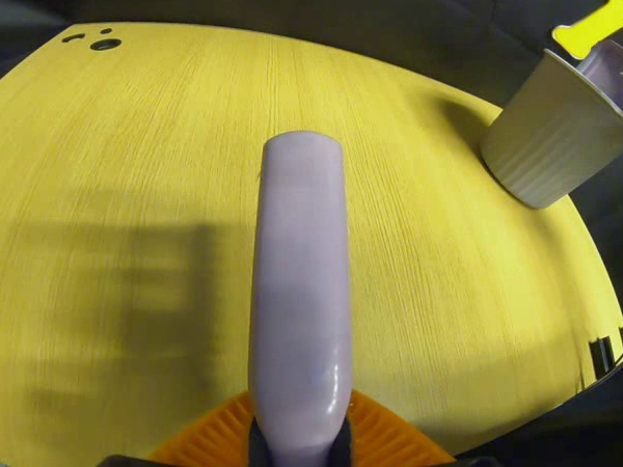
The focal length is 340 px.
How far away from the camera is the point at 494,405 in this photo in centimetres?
24.5

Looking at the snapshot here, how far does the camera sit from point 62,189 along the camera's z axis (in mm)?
231

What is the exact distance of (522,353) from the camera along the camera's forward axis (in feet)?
0.948

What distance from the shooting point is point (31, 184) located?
22.2 cm

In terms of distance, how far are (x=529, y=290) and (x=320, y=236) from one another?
0.362 metres

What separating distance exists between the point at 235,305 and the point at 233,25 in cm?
54.9

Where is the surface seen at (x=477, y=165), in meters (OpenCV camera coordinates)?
(0.254, -0.119, 0.455)

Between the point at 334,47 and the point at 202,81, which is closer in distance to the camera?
the point at 202,81

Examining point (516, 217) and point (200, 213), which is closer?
point (200, 213)

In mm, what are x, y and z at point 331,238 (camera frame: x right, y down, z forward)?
(7, 2, 118)

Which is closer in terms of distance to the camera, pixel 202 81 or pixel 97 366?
pixel 97 366

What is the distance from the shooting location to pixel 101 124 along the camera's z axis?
28.2cm

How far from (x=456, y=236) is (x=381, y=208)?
0.098 m

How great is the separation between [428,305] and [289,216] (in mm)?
218

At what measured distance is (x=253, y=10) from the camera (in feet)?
1.456

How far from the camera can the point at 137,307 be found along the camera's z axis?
0.205 m

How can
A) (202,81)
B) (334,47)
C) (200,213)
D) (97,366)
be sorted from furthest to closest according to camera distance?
(334,47)
(202,81)
(200,213)
(97,366)

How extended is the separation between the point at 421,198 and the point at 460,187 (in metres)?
0.087

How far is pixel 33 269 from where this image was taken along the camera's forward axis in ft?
0.618

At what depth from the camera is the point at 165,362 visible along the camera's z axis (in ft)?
0.628

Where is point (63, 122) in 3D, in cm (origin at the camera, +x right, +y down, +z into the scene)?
(-26.6, -13.9, 26.8)

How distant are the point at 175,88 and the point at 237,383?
0.366m

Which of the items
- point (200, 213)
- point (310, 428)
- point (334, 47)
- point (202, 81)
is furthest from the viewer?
point (334, 47)
